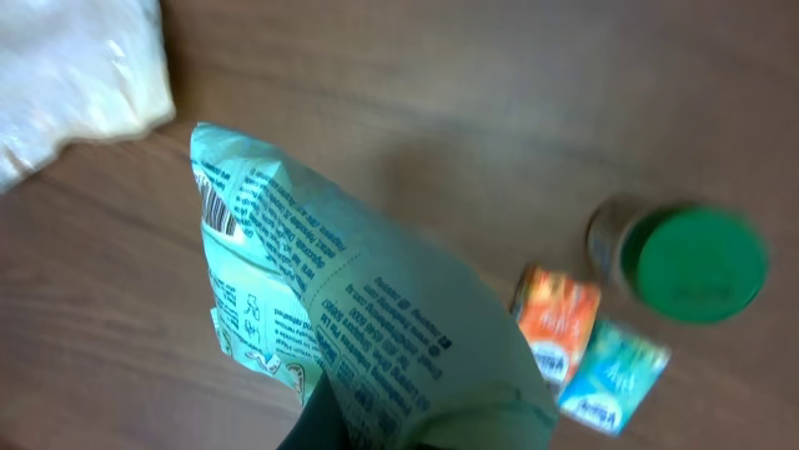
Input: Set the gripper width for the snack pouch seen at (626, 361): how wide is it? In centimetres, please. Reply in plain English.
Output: Width-wise, the snack pouch seen at (626, 361) comes in at 5.0 centimetres.
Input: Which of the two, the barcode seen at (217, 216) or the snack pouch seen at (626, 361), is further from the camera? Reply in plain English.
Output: Of the pair the barcode seen at (217, 216) and the snack pouch seen at (626, 361), the one farther out is the snack pouch.
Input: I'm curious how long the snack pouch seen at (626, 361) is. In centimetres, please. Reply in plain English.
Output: The estimated length of the snack pouch seen at (626, 361) is 7.5 centimetres.
